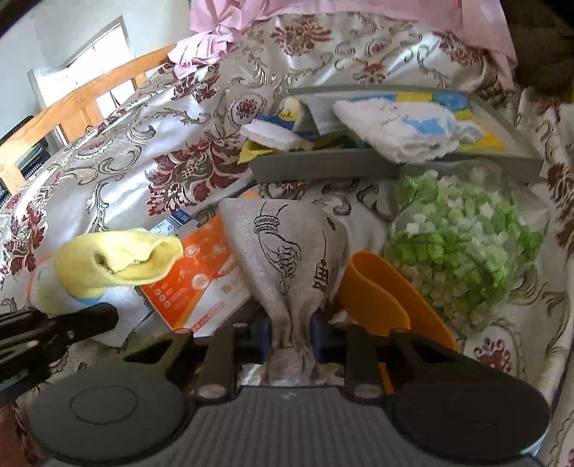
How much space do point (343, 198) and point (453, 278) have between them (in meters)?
0.148

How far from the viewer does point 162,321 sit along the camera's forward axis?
16.8 cm

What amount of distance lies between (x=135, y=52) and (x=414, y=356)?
1.732 m

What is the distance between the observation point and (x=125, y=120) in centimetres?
40.7

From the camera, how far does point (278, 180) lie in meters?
0.287

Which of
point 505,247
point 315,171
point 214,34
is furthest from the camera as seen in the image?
point 214,34

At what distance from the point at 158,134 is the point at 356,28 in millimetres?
489

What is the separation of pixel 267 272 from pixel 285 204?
0.169 feet

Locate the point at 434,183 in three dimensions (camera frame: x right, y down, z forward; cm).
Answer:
(12.0, -5.6, 19.5)

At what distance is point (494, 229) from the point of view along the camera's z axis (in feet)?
0.498

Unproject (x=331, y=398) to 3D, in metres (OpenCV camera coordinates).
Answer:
(0.009, 0.034, 0.054)

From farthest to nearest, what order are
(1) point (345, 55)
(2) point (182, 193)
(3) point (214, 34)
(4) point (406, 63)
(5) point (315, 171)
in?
1. (3) point (214, 34)
2. (1) point (345, 55)
3. (4) point (406, 63)
4. (2) point (182, 193)
5. (5) point (315, 171)

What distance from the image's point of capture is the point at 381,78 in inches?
15.13

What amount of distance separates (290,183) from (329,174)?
4.4 cm

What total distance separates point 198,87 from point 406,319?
0.590 m

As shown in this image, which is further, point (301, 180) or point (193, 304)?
point (301, 180)

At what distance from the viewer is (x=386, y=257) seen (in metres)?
0.186

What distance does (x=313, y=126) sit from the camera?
27.4 centimetres

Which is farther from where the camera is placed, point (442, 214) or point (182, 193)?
point (182, 193)

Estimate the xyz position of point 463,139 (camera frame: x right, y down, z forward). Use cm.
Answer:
(17.0, -10.9, 20.5)

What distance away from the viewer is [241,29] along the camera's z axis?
638 mm

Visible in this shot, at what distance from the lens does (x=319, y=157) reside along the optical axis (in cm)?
25.4
